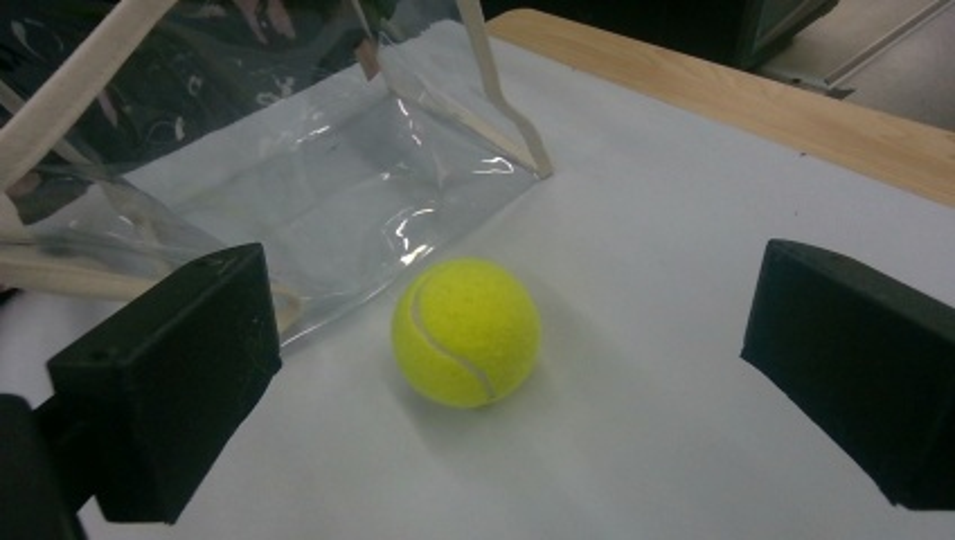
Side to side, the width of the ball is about 2.4 inches.
